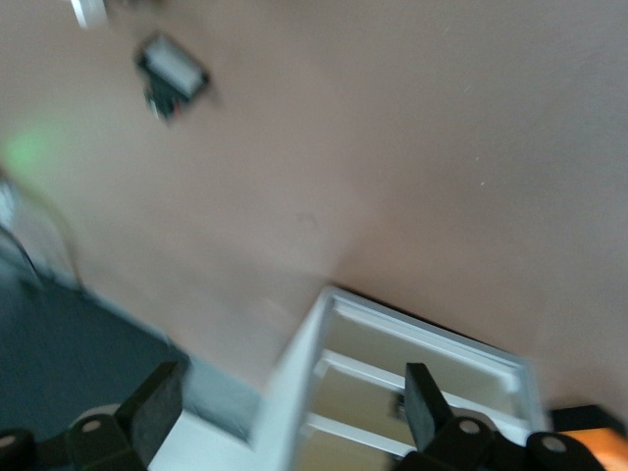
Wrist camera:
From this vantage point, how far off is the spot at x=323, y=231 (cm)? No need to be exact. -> 41 centimetres
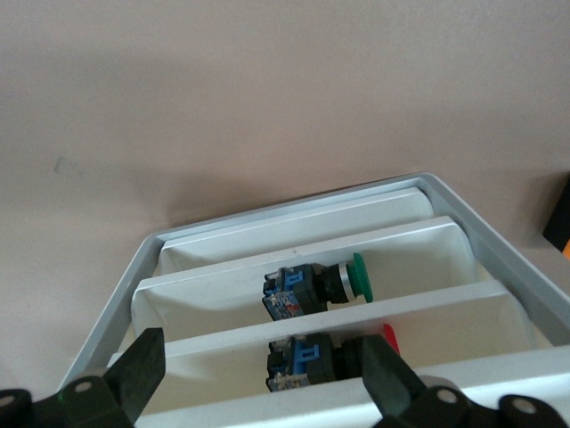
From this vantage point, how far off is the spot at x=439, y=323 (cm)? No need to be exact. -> 20 centimetres
